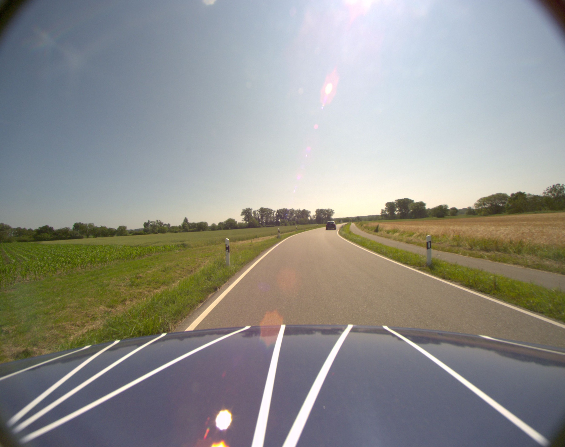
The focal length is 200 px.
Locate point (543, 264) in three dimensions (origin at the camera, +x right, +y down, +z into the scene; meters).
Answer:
(9.18, 1.38, 7.00)

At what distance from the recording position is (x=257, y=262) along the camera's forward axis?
28.4 feet

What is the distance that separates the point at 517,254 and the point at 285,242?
1288 cm

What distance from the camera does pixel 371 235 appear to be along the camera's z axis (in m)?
25.0

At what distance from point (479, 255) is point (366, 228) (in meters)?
27.9

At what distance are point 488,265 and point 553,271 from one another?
5.64 feet

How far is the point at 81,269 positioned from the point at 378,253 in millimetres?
18249

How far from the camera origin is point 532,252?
26.1ft

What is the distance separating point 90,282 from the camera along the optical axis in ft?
28.5

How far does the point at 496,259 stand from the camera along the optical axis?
820cm

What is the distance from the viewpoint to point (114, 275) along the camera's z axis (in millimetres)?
9810

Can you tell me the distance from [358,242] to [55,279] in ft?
57.8

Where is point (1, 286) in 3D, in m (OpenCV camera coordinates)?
(-11.98, 2.59, 8.43)

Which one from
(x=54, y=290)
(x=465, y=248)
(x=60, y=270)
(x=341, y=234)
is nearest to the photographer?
(x=54, y=290)

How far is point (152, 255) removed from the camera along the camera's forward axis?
1726cm

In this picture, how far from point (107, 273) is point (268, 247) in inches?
350

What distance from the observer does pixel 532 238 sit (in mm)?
10116

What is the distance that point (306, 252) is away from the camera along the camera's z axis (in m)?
11.1

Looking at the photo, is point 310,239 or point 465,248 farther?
point 310,239

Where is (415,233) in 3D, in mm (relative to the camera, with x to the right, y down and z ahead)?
(11560, 677, 17374)

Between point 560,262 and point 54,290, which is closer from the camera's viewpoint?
point 560,262

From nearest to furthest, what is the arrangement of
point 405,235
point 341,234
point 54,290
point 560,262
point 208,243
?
point 560,262, point 54,290, point 405,235, point 208,243, point 341,234

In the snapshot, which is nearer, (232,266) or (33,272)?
(232,266)
